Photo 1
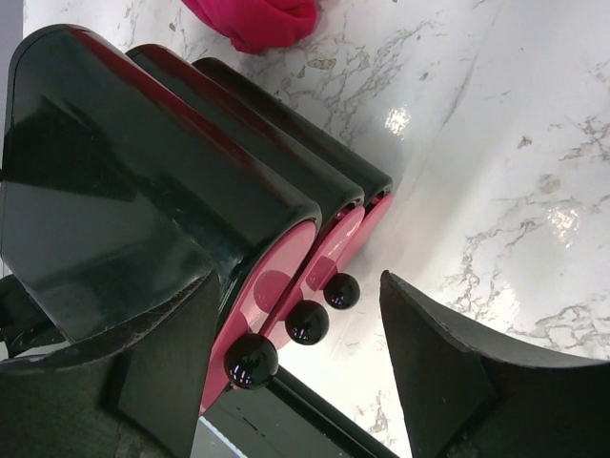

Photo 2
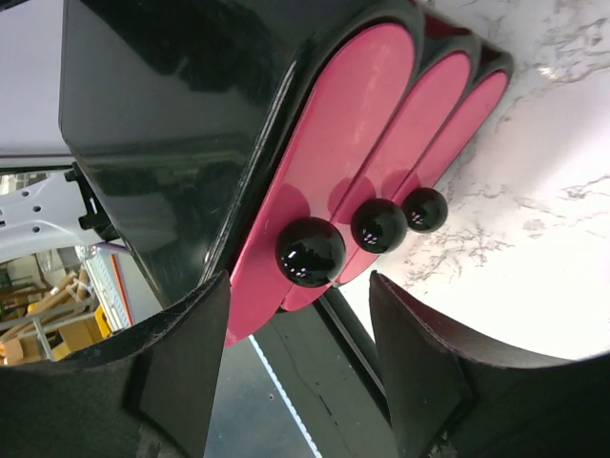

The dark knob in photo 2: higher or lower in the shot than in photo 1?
higher

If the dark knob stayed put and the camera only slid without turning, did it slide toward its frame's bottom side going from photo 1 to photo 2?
yes

